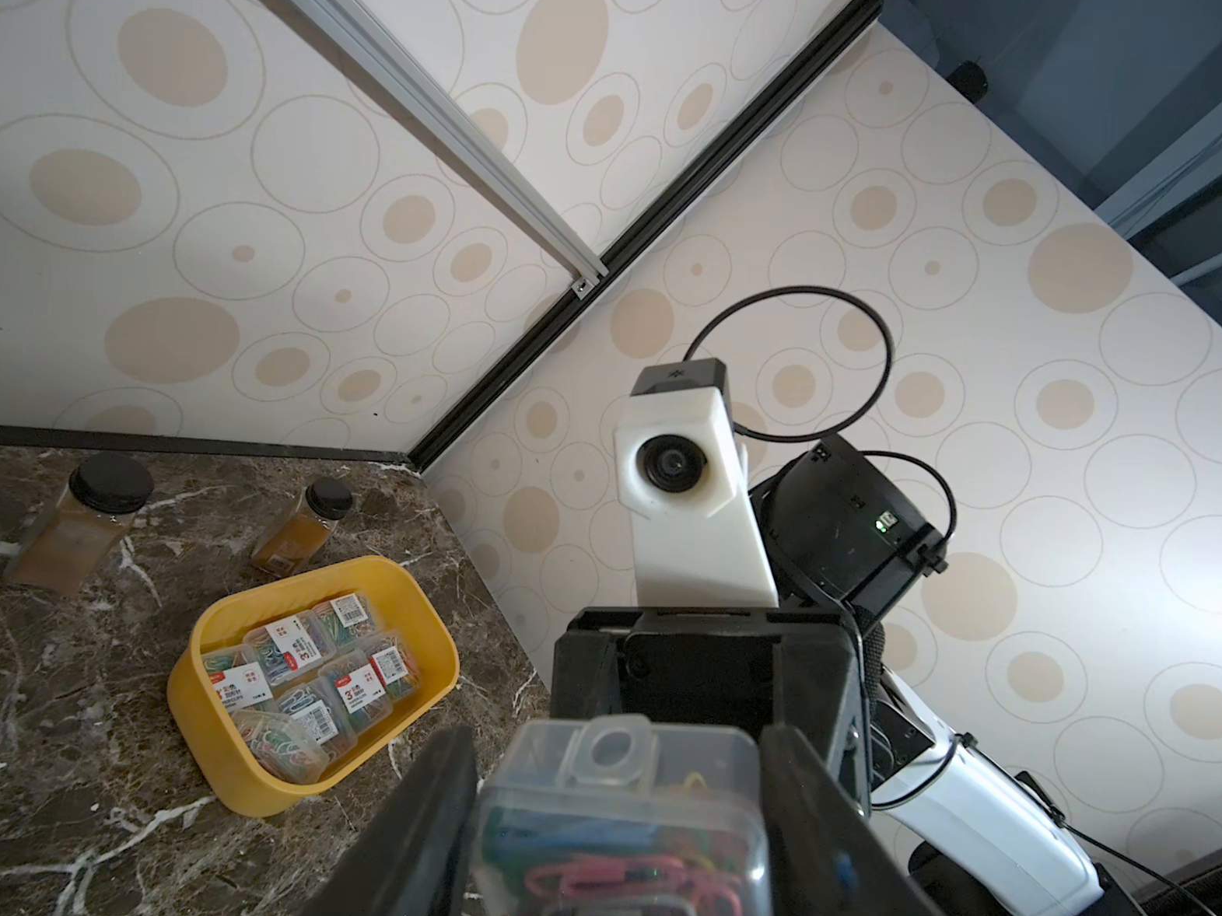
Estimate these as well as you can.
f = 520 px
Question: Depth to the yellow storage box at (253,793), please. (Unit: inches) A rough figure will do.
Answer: 15in

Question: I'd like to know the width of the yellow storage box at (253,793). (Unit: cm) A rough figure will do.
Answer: 17cm

